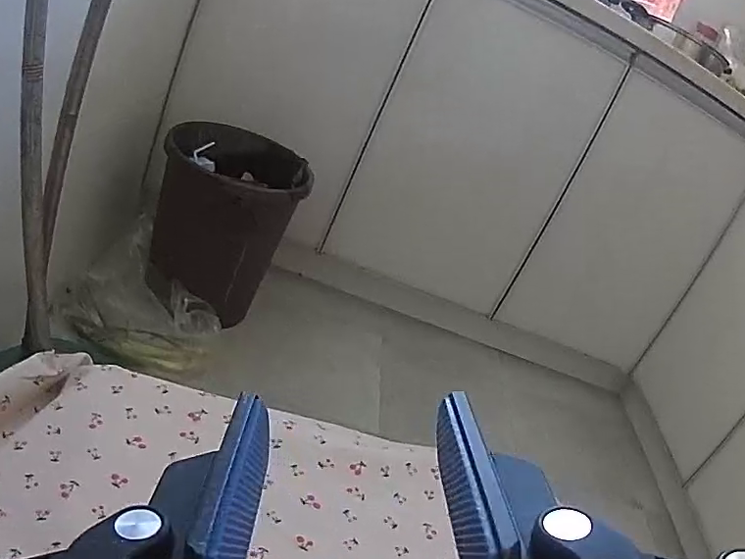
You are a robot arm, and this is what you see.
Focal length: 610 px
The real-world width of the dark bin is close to 0.216 m.
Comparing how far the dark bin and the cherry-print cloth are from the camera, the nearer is the cherry-print cloth.
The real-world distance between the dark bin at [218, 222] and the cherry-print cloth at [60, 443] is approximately 0.538 m.
